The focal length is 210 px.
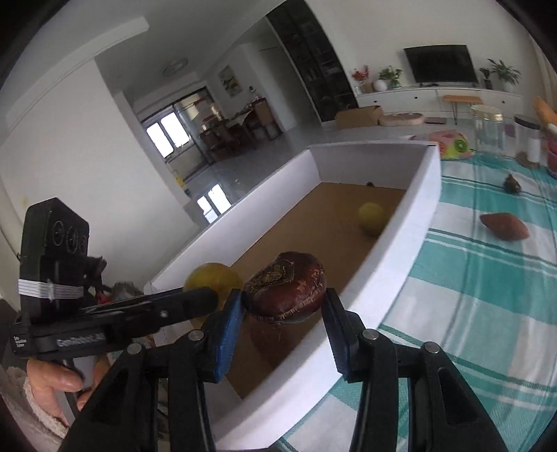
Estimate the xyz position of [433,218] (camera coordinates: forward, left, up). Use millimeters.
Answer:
(283, -245, 33)

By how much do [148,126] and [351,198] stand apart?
5.251 m

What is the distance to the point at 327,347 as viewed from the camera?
0.462ft

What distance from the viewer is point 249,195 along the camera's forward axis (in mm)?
404

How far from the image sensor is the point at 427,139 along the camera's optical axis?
1.297 feet

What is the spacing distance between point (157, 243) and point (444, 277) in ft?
6.842

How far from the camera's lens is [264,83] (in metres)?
3.353

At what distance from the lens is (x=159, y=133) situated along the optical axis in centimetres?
397.7

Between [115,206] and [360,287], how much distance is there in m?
1.976

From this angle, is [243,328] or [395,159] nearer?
[243,328]

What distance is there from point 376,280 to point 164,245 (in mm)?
2049

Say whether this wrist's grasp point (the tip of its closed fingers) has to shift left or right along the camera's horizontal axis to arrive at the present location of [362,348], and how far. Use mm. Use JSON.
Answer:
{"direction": "right", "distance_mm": 30}

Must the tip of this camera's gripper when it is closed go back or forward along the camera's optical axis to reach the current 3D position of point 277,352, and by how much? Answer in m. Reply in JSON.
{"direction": "forward", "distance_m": 0.109}

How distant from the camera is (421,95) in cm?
170.4

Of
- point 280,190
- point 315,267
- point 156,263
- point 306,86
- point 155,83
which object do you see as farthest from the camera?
point 155,83

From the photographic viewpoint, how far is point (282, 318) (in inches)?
3.69

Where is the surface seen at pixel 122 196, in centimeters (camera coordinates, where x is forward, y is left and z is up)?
(143.7, 136.4, 36.8)

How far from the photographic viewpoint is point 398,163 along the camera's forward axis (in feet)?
1.080

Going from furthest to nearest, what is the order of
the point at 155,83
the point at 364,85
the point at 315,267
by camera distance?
the point at 155,83
the point at 364,85
the point at 315,267

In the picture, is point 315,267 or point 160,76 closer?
point 315,267

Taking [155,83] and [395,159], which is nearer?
[395,159]

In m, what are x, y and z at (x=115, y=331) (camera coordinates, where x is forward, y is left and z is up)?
(0.074, 0.081, -0.045)

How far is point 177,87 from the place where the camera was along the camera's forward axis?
11.827 ft

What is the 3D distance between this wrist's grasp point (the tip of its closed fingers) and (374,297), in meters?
0.094

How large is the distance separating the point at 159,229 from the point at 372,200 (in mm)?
1895

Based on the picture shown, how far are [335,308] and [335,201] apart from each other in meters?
0.364

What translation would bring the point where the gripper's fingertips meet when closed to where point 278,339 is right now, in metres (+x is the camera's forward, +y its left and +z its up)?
(0.123, 0.006, -0.092)
